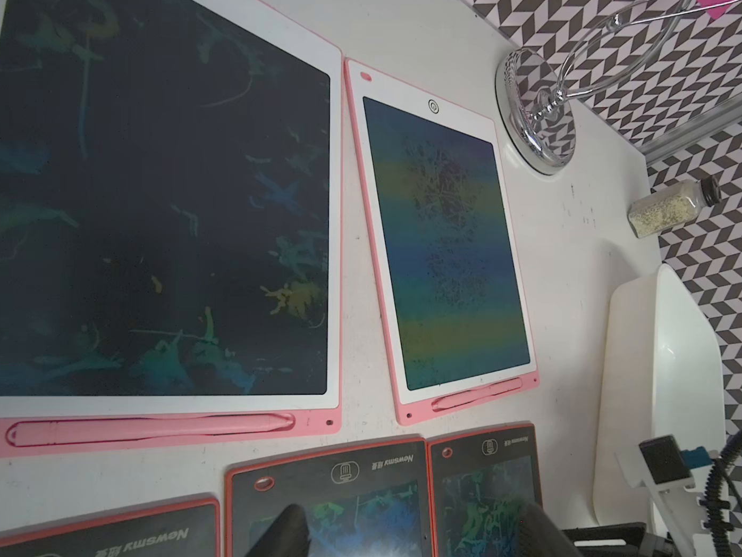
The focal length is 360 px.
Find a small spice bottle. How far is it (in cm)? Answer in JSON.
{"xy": [669, 207], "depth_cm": 57.8}
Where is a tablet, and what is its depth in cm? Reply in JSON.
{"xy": [485, 471], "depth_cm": 32.4}
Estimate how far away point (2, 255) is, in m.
0.166
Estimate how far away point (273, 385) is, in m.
0.228
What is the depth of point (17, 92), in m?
0.177
